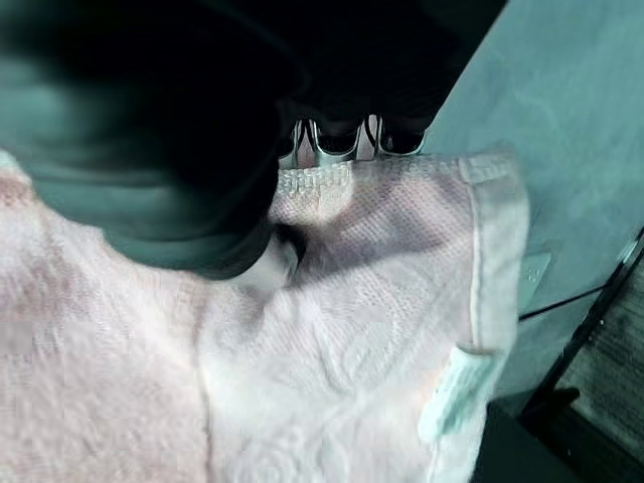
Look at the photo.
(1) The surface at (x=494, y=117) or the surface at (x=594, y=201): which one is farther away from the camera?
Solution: The surface at (x=594, y=201)
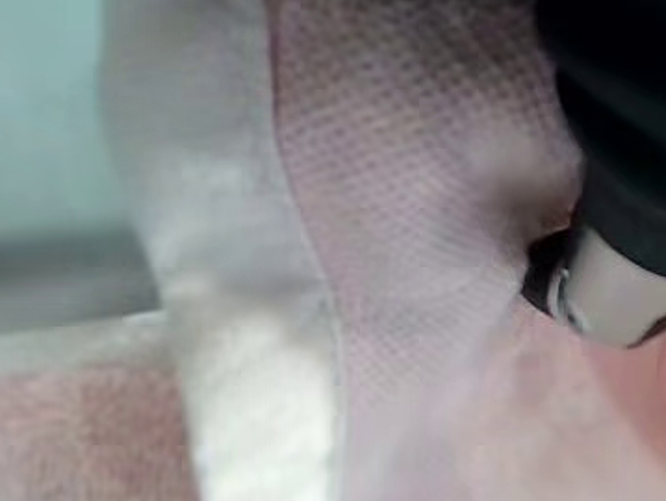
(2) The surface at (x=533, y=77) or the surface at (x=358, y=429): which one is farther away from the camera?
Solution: The surface at (x=358, y=429)
